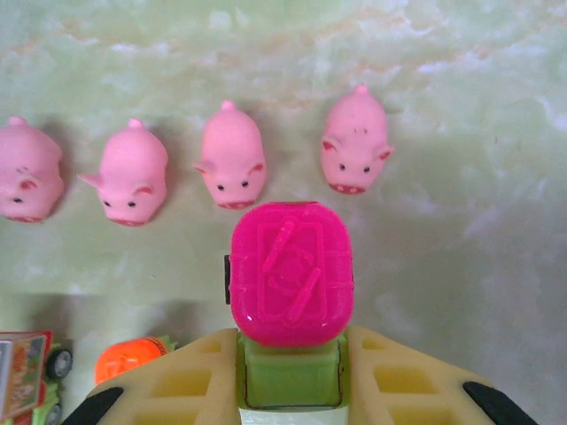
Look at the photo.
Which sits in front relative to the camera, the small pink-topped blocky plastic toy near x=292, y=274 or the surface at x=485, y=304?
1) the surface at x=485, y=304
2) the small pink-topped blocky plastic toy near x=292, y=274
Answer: 2
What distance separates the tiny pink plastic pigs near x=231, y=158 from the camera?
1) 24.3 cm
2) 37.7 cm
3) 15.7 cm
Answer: 3
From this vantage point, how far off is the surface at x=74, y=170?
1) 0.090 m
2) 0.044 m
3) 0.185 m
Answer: 3
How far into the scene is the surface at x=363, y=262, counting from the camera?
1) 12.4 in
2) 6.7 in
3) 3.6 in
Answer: 2
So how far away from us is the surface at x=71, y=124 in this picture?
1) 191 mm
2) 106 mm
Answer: 1
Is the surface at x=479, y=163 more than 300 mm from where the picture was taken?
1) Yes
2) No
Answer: 2
